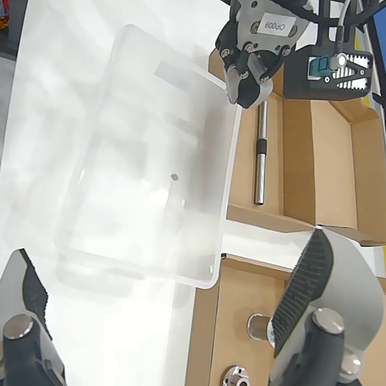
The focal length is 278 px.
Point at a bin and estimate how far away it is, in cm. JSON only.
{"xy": [139, 177], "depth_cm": 41.0}
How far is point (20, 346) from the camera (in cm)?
7.3
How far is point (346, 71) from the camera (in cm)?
21.6
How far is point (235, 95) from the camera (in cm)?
33.3
